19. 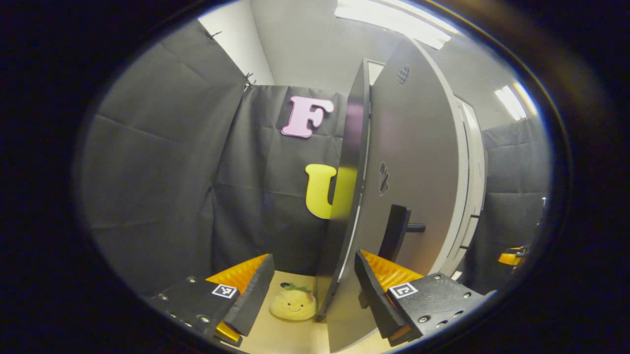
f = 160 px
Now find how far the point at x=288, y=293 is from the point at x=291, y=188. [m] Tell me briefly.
Close to 0.676 m.
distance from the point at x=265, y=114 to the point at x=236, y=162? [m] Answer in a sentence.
It's about 0.439 m.
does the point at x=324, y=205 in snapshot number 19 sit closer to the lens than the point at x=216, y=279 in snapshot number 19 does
no
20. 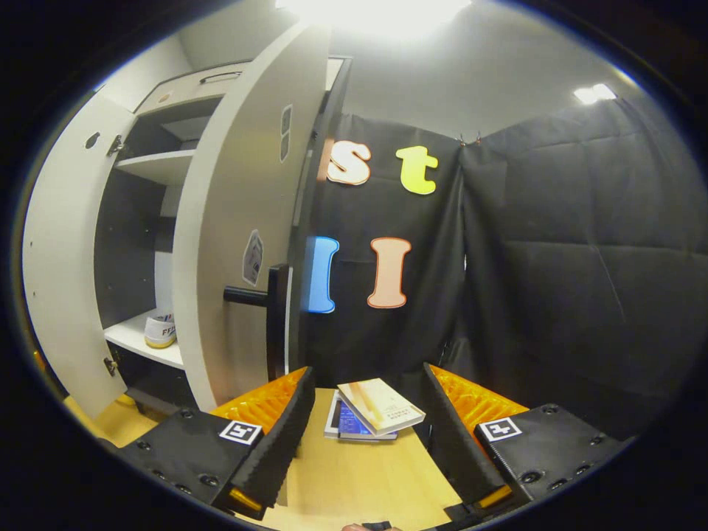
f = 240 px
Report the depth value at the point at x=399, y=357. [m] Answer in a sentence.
The camera is 0.916 m from the point at x=399, y=357.
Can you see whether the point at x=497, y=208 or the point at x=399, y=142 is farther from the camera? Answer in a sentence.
The point at x=399, y=142 lies farther out.
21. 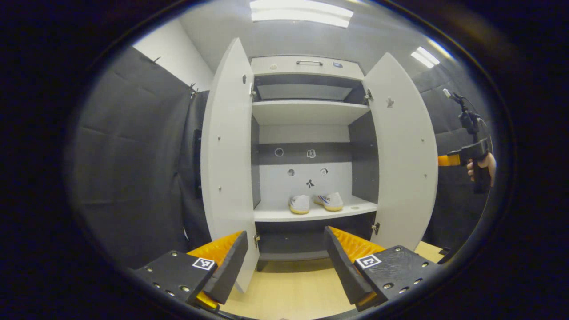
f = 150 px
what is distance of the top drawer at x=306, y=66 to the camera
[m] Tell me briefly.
Approximately 0.506 m.
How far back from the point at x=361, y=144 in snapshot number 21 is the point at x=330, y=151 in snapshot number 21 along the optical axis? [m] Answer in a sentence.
My estimate is 0.146 m.
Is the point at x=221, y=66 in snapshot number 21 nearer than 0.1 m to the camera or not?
no
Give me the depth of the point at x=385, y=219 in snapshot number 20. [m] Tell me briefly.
Somewhere near 0.878 m.
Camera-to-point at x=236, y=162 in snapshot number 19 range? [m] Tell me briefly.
0.915 m or so.
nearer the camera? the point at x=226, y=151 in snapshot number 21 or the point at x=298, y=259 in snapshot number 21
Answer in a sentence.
The point at x=226, y=151 in snapshot number 21 is in front.
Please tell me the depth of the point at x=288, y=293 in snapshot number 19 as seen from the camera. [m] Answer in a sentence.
It's about 0.514 m away.
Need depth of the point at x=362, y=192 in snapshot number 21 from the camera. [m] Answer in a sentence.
I'd say 0.628 m.
